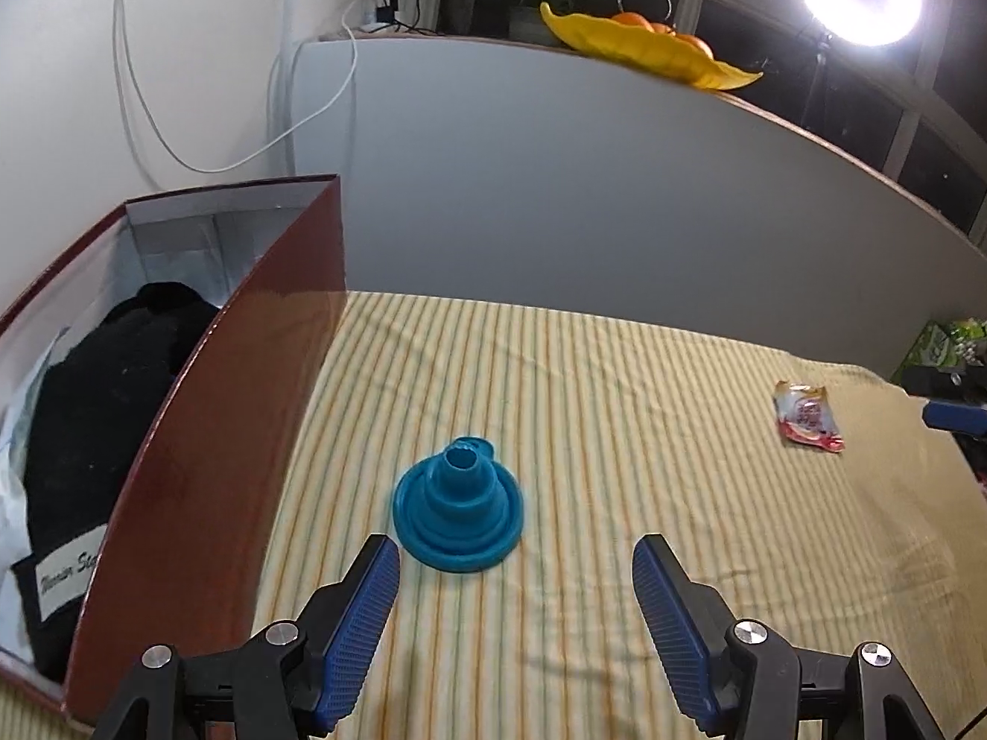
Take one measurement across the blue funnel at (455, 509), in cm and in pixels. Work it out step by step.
Physical size ~ 5.5 cm
Opposite edges: (424, 458), (491, 567)
Size in the image = sqrt((491 - 424)**2 + (567 - 458)**2) = 128 px
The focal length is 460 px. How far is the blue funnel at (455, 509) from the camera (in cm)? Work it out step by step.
Distance = focal length * physical size / size in the image = 460 * 5.5 / 128 = 19.8 cm
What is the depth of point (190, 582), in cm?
11.3
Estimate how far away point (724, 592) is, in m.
0.20
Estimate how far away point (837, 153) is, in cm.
43.3
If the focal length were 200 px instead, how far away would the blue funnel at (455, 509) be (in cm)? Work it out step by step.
Distance = focal length * physical size / size in the image = 200 * 5.5 / 128 = 8.6 cm
